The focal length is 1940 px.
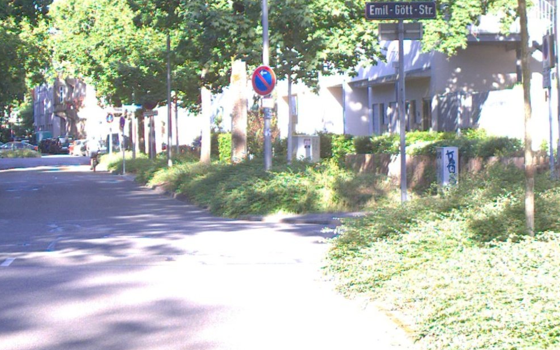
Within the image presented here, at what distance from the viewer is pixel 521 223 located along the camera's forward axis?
56.8 feet

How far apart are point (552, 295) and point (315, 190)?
24.6 meters

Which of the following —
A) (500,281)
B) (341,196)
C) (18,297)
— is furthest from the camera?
(341,196)

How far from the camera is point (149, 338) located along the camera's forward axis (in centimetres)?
1438

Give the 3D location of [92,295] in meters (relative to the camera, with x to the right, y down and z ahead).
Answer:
(-1.75, 1.12, 18.11)

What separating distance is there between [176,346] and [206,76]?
53282mm

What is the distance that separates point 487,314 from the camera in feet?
40.2

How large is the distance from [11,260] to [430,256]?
764 cm

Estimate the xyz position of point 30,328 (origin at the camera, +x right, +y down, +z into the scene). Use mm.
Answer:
(-1958, 1195, 15182)

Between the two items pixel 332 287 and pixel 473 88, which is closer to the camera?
pixel 332 287

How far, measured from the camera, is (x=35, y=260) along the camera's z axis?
76.6ft

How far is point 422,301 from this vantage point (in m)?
15.5

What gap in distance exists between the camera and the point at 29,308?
55.4 feet

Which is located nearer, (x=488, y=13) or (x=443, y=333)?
(x=443, y=333)

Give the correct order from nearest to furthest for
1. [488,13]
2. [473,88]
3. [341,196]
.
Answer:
[341,196] → [488,13] → [473,88]

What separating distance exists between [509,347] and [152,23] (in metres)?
62.5

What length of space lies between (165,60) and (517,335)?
62563 millimetres

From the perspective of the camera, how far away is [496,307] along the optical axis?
40.2ft

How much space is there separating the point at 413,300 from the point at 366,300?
2281 millimetres

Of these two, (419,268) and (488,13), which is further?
(488,13)

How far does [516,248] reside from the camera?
14.2 metres

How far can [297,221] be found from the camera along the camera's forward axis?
31856 mm

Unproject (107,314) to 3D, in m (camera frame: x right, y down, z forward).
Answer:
(-1.46, 1.17, 16.38)
